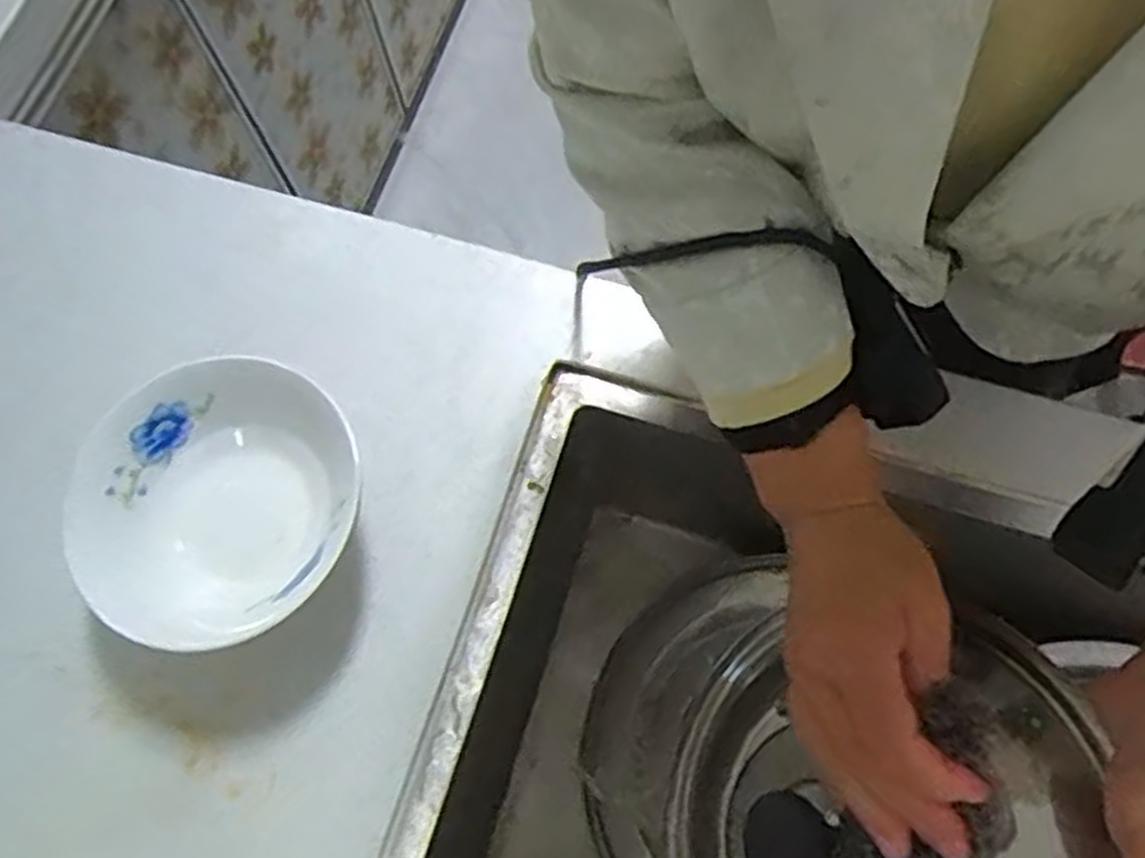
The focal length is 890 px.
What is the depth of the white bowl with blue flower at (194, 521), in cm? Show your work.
Opposite edges: (63, 504), (359, 504)
Physical size ~ 16.8 cm
Apparent size = 359 - 63 = 296 px
Distance from the camera = focal length * physical size / apparent size = 890 * 16.8 / 296 = 50.5 cm
